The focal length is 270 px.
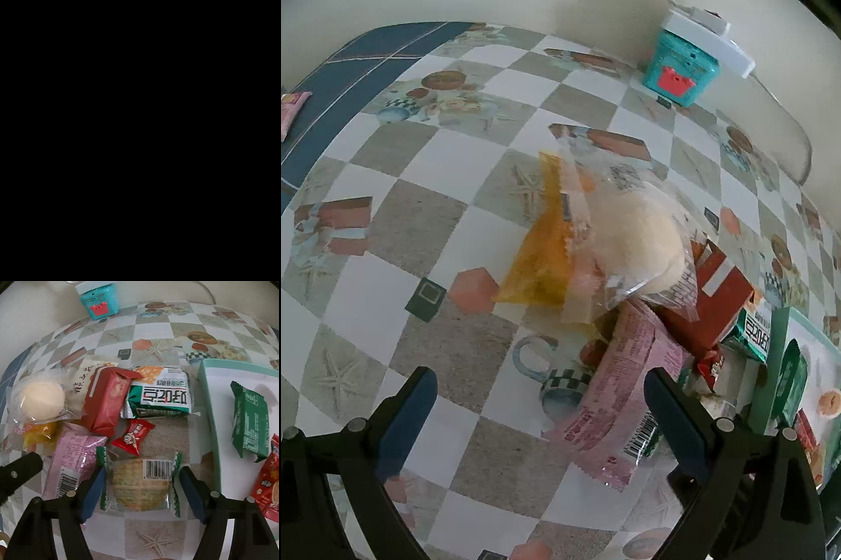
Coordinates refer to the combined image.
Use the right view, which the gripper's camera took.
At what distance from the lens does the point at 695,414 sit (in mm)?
74

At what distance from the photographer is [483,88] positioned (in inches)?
8.02

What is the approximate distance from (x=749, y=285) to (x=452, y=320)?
0.634 ft

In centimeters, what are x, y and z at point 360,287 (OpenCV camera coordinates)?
(-13.2, 0.2, 13.9)

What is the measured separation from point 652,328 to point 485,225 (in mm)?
123

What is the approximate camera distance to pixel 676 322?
155 millimetres

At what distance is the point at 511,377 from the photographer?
0.147 meters

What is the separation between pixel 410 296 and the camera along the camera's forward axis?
14.6 cm

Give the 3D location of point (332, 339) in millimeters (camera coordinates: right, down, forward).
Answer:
(-153, 38, 125)

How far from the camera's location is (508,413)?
141mm

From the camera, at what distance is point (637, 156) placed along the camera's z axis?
0.213 meters

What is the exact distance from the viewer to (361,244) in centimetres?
14.6

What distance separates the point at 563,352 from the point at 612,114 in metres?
0.226

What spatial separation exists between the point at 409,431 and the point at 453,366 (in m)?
0.072

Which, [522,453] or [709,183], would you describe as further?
[709,183]

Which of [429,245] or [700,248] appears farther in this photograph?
[700,248]

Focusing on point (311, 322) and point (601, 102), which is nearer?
point (311, 322)

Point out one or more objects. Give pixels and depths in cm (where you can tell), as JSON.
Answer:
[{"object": "small pink packet", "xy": [283, 116]}, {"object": "bun", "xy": [631, 241], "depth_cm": 9.9}]
